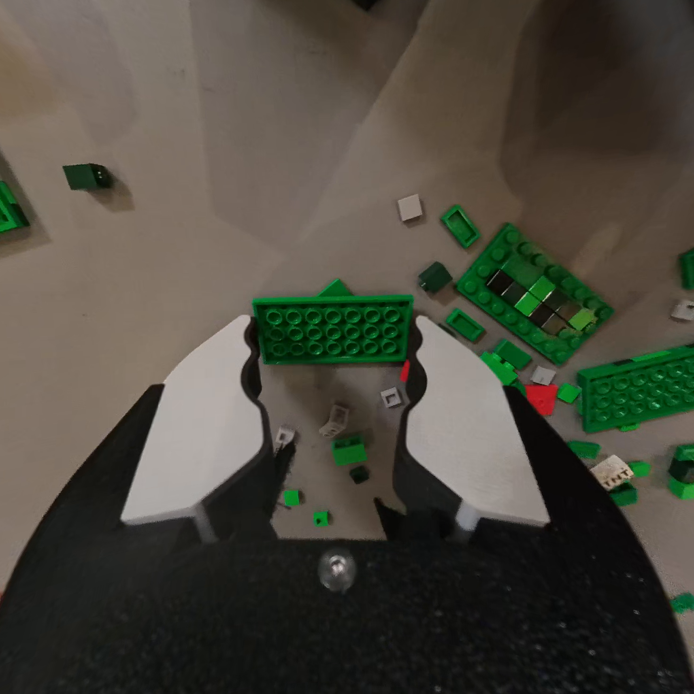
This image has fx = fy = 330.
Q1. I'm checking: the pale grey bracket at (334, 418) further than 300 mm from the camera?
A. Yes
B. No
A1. B

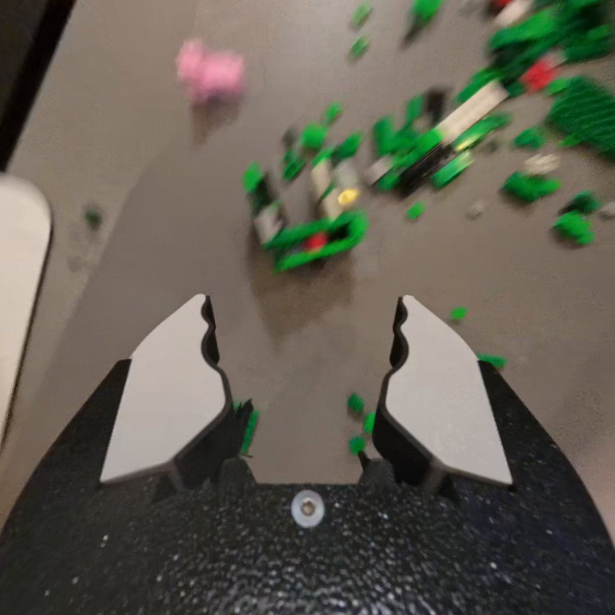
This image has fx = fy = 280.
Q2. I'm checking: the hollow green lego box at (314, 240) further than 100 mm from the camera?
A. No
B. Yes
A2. B

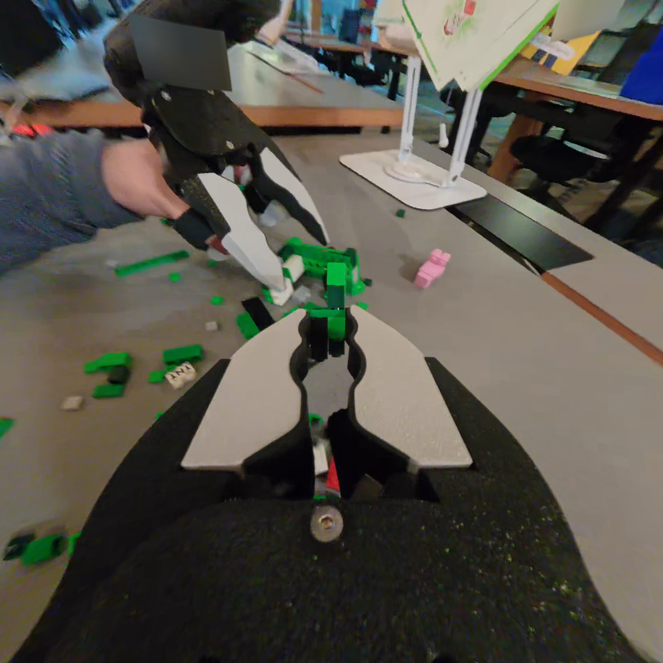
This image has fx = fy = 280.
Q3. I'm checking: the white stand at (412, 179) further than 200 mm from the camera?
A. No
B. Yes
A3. B

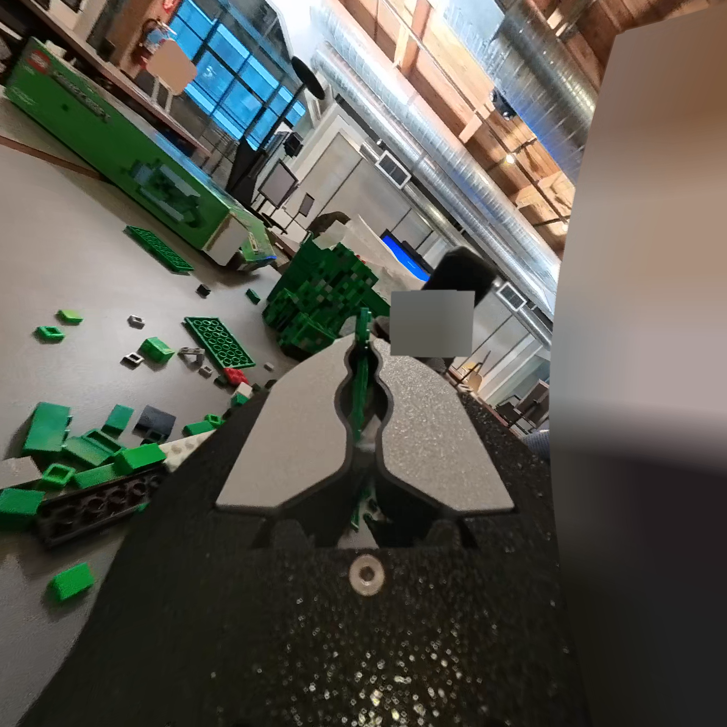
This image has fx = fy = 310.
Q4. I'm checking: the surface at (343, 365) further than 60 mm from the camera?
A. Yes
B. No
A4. A

